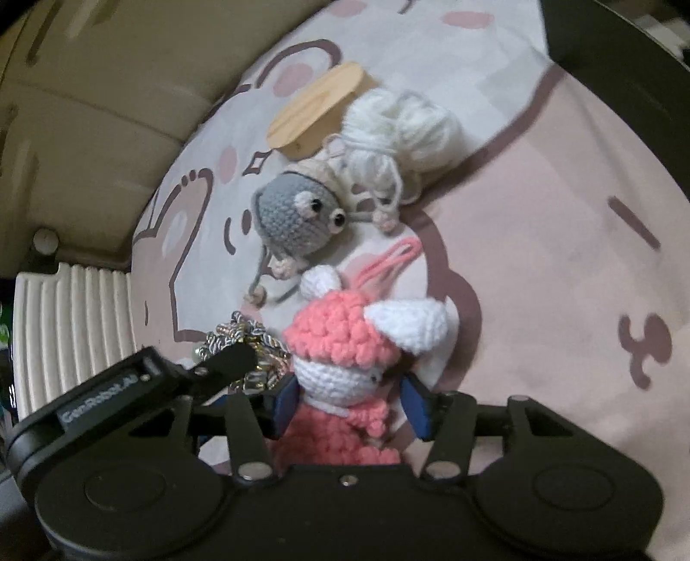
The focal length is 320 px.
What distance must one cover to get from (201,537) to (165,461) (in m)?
0.02

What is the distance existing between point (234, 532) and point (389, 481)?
0.100 feet

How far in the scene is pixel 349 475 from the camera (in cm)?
5.7

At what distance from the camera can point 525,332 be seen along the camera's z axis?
139 millimetres

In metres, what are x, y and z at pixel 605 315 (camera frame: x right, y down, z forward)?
(0.124, 0.005, 0.119)

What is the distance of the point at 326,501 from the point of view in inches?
1.94

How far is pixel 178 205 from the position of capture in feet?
1.10

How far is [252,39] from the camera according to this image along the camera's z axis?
0.892 ft

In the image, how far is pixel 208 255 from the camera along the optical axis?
0.939 ft

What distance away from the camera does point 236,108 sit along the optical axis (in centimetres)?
29.9

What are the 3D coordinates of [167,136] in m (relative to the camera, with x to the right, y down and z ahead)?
(-0.255, -0.235, 0.348)

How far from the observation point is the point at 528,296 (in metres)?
0.14

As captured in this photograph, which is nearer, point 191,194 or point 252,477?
point 252,477

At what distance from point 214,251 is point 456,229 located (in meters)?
0.22

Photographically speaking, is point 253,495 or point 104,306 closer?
point 253,495

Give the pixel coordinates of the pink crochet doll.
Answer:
[345,367]

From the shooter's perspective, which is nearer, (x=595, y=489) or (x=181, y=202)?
(x=595, y=489)
